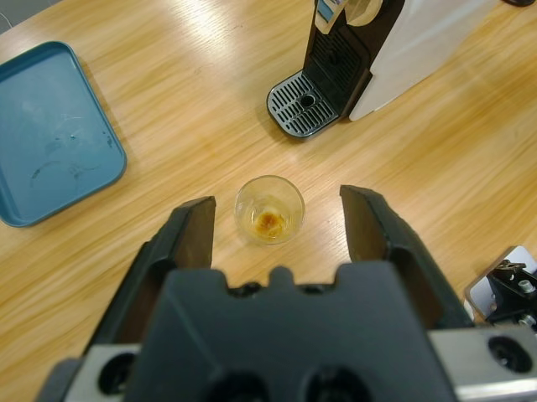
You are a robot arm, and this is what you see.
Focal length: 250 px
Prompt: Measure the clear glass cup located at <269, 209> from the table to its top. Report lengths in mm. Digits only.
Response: 57

